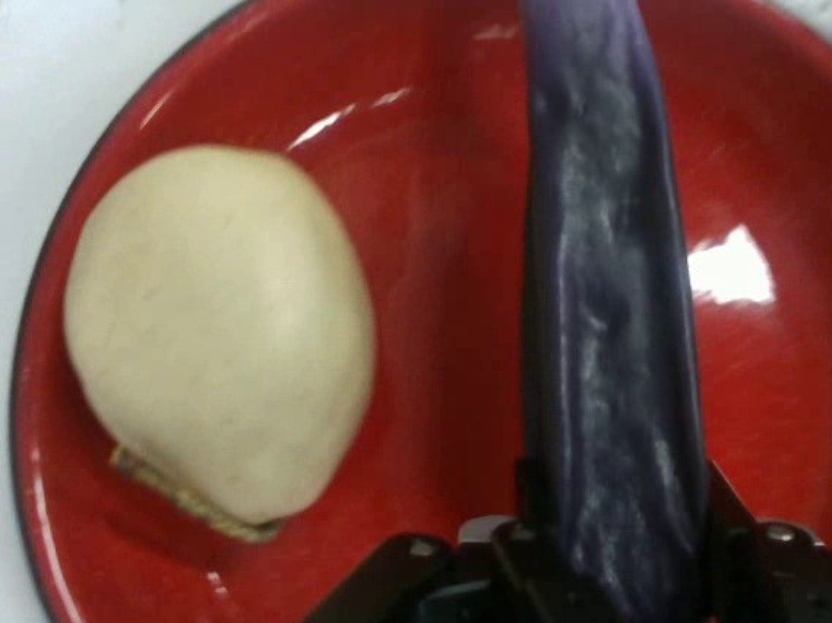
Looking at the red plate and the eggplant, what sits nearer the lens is the eggplant.
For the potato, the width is 6.8 centimetres.
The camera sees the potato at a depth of 19.0 centimetres.
